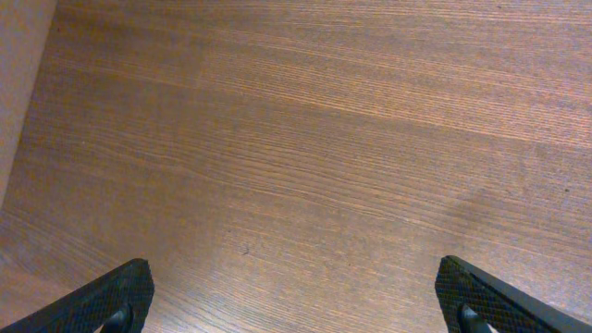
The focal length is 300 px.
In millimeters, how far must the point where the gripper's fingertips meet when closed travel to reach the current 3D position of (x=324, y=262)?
234

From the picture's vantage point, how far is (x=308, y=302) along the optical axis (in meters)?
0.315

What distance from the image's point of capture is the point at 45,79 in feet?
1.397

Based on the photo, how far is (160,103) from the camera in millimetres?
382

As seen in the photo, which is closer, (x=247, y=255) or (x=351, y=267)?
(x=351, y=267)

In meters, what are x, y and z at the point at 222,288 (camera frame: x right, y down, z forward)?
(-0.083, 0.136, 0.336)

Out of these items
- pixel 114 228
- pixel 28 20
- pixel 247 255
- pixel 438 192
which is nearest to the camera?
pixel 438 192

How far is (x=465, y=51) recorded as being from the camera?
1.029 ft

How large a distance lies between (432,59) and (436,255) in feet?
0.671

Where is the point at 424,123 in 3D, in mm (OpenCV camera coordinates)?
(134, -46, 314)

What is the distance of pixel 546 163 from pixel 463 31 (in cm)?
15.6

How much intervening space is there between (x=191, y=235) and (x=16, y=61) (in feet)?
1.127

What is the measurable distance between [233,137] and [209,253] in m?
0.137

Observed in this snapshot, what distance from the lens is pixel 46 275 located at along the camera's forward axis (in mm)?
383

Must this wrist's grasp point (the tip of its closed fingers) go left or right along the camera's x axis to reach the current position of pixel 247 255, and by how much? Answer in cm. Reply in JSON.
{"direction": "left", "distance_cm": 5.4}

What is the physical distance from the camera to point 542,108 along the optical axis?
29.3cm

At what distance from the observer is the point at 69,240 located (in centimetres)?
38.3

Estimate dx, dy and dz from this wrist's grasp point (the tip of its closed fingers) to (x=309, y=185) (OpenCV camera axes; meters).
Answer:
(0.015, -0.014, 0.236)

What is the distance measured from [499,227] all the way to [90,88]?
1.709ft

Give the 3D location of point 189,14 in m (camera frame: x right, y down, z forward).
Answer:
(-0.140, -0.199, 0.389)

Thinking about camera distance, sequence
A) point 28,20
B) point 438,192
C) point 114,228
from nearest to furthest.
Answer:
point 438,192 < point 114,228 < point 28,20

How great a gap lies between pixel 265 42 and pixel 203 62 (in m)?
0.082

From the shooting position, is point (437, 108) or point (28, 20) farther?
point (28, 20)

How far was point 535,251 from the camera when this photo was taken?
0.918 feet

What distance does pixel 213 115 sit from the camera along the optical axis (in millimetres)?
364

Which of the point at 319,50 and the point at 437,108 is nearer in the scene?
the point at 437,108

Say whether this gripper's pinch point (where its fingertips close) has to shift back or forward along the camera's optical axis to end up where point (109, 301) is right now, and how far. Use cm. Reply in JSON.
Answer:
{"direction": "back", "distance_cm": 2.1}
